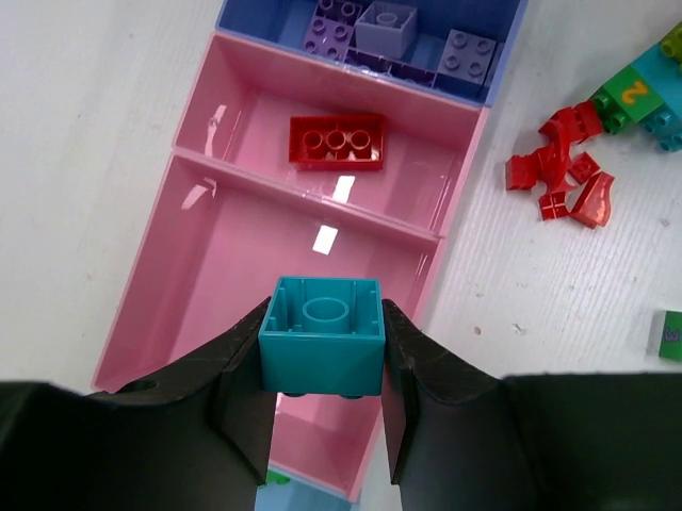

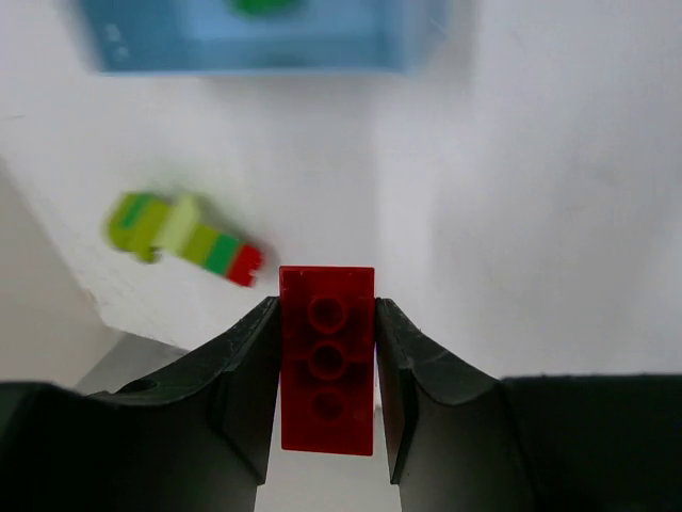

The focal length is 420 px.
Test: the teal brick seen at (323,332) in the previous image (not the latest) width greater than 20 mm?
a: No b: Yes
b
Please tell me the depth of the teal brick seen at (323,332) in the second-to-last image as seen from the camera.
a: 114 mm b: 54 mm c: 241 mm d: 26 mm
a
